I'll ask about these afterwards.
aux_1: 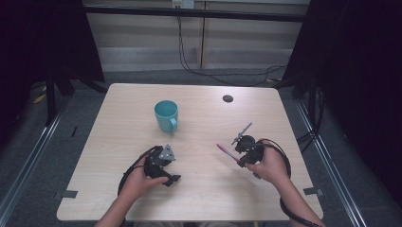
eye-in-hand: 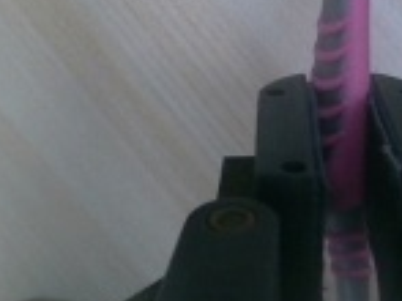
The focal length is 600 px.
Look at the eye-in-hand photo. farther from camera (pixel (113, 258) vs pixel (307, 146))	Pixel (113, 258).
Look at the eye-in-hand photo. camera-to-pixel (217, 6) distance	0.145 metres.
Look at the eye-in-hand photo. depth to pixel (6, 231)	0.159 metres.
